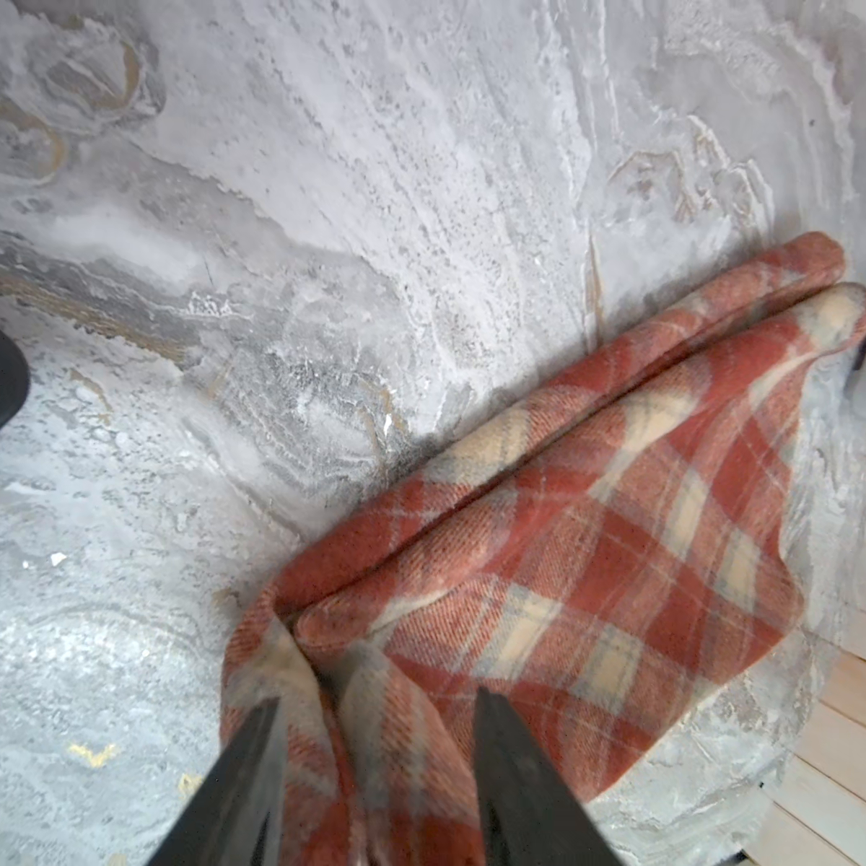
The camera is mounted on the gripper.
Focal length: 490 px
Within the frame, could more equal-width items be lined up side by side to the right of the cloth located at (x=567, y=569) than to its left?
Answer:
no
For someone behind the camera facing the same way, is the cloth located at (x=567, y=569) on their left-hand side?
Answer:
no
